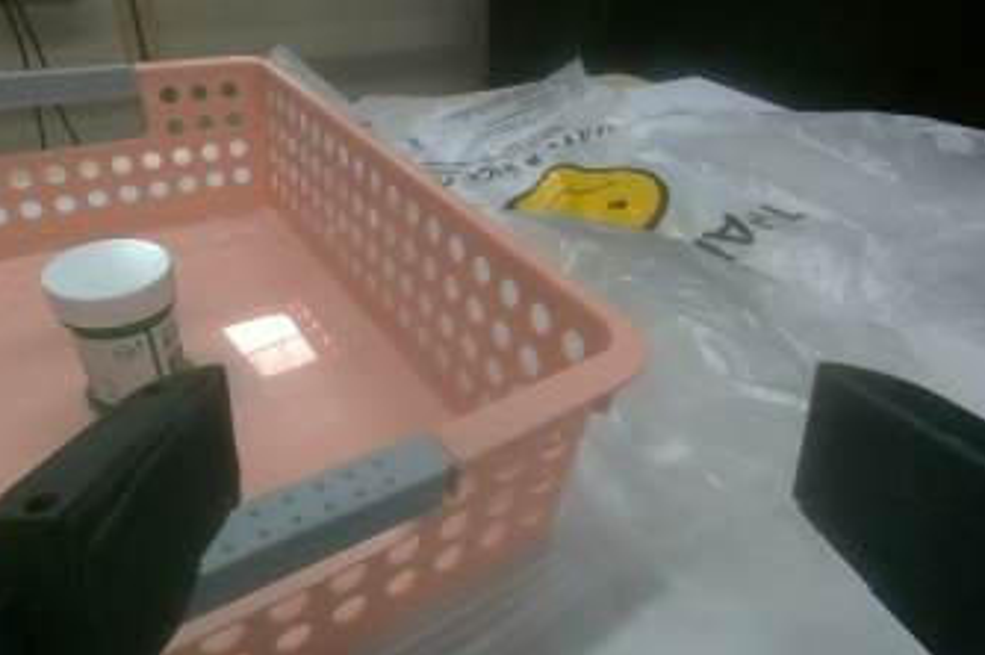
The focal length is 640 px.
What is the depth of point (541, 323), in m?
0.189
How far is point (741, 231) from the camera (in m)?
0.383
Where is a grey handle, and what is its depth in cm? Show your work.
Pixel: (319, 508)
Edges: (295, 485), (328, 557)
Size in the image = sqrt((328 - 295)^2 + (557 - 485)^2) = 79 px
Real size: about 1.4 cm
Distance from the camera = focal length * real size / size in the image = 640 * 1.4 / 79 = 11.3 cm
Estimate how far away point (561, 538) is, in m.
0.213
